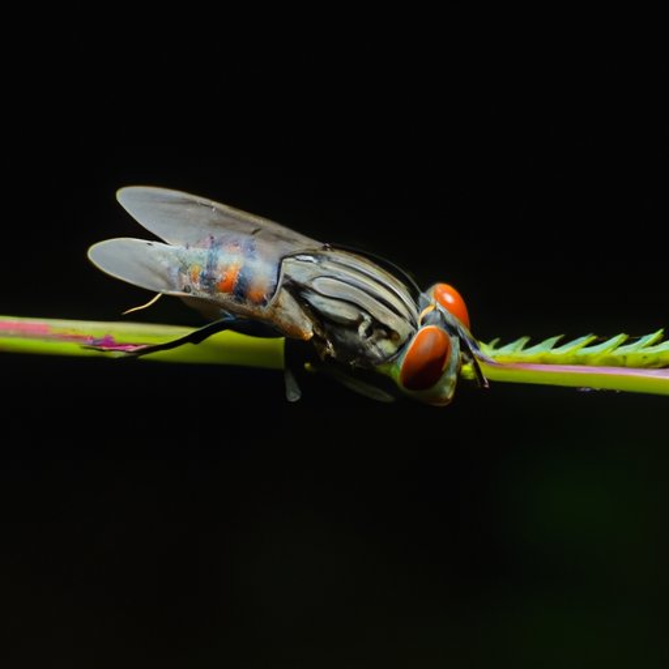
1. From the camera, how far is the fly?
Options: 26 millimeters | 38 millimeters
38 millimeters
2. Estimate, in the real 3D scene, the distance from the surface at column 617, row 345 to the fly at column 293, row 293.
10 millimeters
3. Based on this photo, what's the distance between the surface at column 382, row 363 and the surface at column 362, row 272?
3 millimeters
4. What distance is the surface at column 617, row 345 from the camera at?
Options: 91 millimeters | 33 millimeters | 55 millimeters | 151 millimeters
33 millimeters
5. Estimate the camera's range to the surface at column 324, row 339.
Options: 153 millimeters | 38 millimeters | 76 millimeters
38 millimeters
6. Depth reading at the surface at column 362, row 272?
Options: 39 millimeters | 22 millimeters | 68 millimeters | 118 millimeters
39 millimeters
